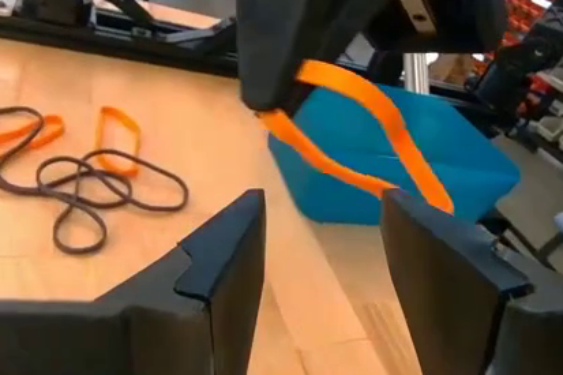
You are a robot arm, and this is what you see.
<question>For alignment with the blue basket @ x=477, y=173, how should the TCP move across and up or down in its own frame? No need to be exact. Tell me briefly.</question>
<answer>Move 5 inches to the right and 3 inches down.</answer>
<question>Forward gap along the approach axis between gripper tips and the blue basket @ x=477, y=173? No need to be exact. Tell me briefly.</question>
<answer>I'd say 8 inches.</answer>
